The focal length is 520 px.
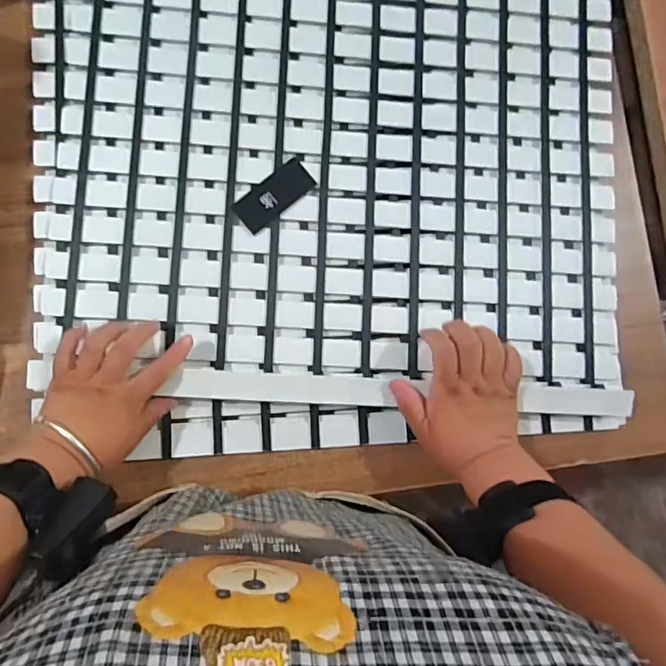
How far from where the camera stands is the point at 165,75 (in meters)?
0.527

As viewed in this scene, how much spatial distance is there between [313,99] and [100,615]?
523 millimetres

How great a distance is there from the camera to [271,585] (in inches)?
8.50

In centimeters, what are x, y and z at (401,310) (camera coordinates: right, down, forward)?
(7.2, -2.5, 56.4)

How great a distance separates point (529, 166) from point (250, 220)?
0.327 m

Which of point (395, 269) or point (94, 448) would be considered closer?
point (94, 448)

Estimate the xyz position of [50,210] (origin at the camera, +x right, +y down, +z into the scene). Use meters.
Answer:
(-0.291, -0.127, 0.500)

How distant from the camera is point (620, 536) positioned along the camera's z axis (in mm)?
1613

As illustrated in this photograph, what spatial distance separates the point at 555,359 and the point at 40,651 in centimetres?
56.5

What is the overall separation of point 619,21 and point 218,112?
53.5 cm

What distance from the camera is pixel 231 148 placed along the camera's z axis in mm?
536

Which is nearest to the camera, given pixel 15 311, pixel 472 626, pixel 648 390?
pixel 472 626

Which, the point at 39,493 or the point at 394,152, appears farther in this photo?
the point at 394,152

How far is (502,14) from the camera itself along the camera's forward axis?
0.609 m

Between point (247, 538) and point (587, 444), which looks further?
point (587, 444)

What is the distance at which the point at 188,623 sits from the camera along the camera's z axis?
19.1cm

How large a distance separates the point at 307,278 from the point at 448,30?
0.336 meters

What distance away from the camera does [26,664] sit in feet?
0.560

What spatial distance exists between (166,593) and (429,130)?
0.535 m

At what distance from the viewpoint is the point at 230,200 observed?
1.739 ft

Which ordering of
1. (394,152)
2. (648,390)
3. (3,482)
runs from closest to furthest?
(3,482), (394,152), (648,390)

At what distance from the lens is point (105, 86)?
1.689 ft

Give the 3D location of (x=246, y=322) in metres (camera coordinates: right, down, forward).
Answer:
(-0.091, -0.012, 0.530)
